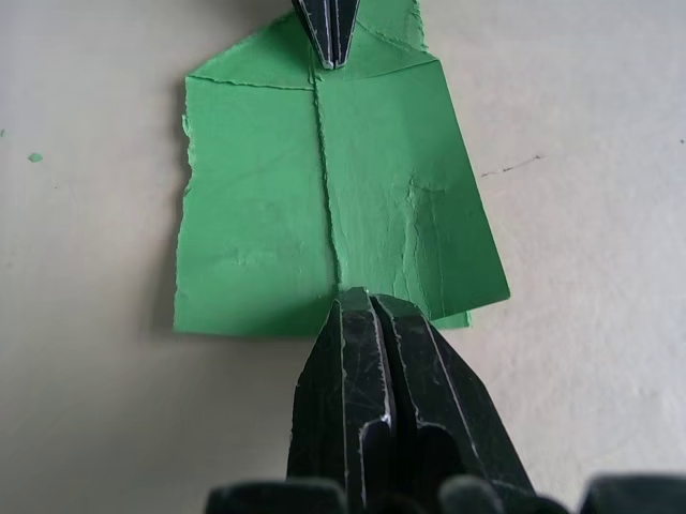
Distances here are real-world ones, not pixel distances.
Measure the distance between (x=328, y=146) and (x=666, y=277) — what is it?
0.333 feet

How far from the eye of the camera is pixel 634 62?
0.453 feet

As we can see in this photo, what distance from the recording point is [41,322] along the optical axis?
101 millimetres

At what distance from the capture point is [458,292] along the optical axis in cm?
10.7

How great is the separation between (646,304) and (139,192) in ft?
0.463

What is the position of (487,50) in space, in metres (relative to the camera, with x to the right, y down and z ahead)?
(0.047, -0.067, 0.136)

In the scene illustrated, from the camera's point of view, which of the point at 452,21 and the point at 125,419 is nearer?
the point at 125,419

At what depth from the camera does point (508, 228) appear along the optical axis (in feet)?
0.382

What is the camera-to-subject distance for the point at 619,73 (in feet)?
0.447

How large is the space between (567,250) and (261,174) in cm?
8.7

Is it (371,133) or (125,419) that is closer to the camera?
(125,419)

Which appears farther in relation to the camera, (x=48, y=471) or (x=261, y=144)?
(x=261, y=144)

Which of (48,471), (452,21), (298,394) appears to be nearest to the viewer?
(298,394)

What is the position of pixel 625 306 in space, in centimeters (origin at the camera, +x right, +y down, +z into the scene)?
(7.6, 1.4, 11.2)

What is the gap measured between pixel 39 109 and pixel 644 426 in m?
0.183

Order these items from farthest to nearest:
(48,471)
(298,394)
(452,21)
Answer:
(452,21)
(48,471)
(298,394)

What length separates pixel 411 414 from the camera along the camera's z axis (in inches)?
2.38

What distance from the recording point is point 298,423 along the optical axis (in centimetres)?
6.1

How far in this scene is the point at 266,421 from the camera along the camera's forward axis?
0.097 m

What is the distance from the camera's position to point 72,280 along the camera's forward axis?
0.105 meters

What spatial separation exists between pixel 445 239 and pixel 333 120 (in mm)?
48

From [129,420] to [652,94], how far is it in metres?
0.179

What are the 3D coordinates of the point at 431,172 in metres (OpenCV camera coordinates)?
(0.025, -0.023, 0.118)
